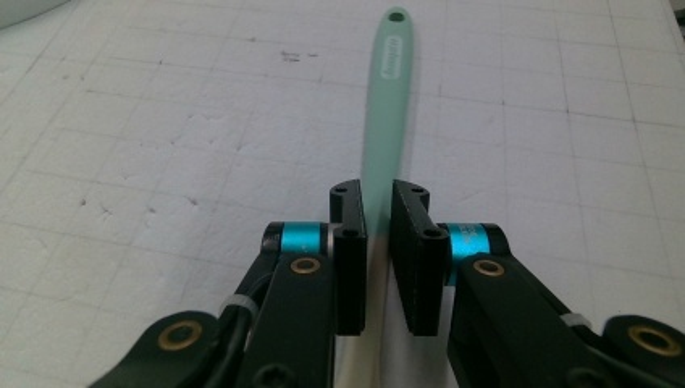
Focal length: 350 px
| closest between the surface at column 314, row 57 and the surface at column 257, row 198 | surface at column 257, row 198 |
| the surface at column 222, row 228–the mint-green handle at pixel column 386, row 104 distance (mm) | 73 |
